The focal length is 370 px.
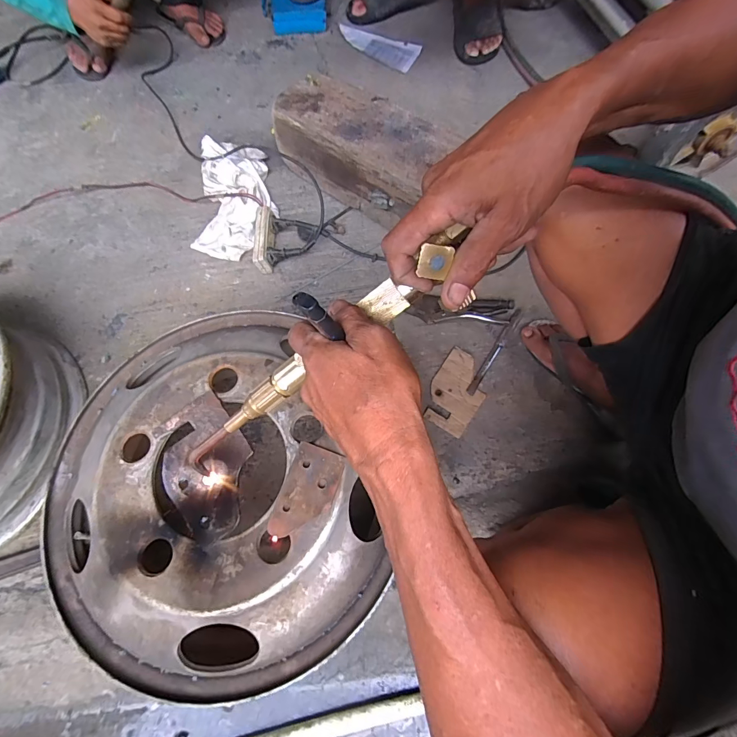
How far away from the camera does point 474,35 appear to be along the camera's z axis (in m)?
1.01

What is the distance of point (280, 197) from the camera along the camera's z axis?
83.8 centimetres

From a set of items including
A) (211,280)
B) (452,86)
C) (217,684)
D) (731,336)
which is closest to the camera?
(731,336)

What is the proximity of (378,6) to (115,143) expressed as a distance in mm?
832

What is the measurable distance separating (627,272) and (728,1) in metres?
0.20

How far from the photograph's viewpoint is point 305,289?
29.11 inches

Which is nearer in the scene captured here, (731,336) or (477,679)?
(477,679)

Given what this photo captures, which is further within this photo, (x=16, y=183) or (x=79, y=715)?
(x=16, y=183)

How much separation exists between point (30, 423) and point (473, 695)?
0.70m

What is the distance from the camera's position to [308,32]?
3.502 ft

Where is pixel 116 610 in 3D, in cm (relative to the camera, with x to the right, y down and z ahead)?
(-25.3, 24.3, 37.1)

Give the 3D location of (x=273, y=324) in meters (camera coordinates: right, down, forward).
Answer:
(-0.136, -0.063, 0.523)

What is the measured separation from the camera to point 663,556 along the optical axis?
283mm

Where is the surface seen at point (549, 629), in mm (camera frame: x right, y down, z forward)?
(100, 145, 210)

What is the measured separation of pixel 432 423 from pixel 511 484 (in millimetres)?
159

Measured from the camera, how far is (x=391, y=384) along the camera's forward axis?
219 mm

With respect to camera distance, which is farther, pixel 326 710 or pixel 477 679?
pixel 326 710

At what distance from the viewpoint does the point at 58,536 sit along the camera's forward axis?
425 millimetres

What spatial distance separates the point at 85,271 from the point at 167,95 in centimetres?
55.7

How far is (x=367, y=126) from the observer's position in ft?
2.28

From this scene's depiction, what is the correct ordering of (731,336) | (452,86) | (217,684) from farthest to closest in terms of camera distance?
(452,86) → (217,684) → (731,336)

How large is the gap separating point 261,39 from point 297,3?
14.7 cm

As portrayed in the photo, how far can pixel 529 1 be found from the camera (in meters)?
1.12
